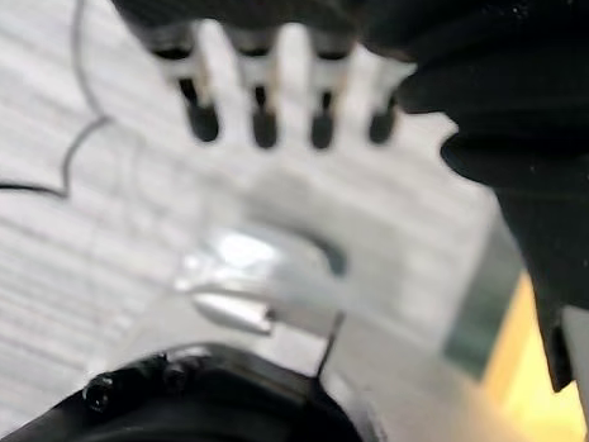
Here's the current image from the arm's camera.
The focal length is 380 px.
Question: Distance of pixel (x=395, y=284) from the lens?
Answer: 22.7 inches

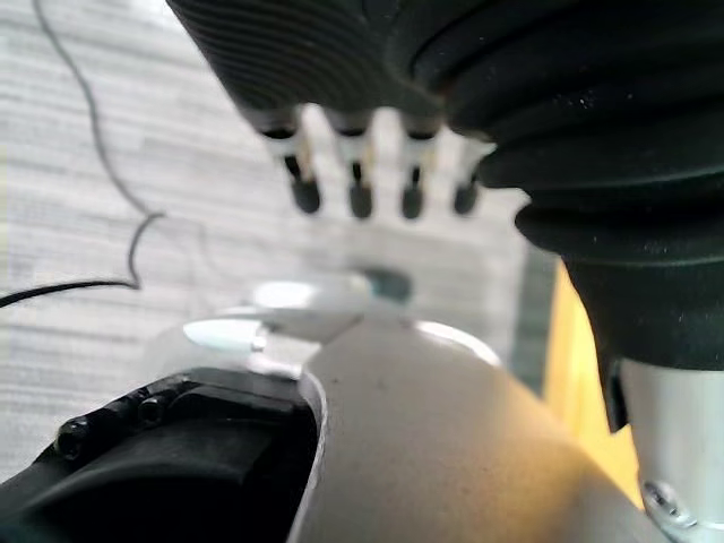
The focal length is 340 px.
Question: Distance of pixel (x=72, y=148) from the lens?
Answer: 18.5 inches

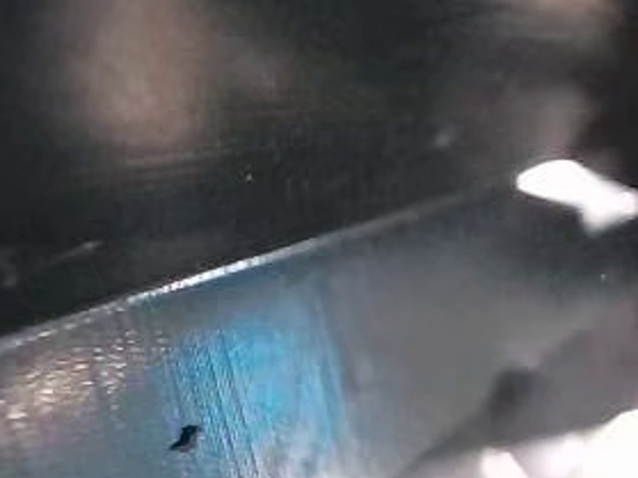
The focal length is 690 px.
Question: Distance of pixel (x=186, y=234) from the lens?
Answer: 2.8 inches

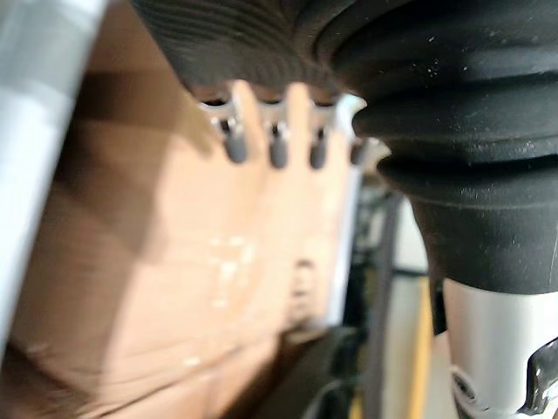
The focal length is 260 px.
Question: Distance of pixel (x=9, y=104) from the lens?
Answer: 3.2 inches

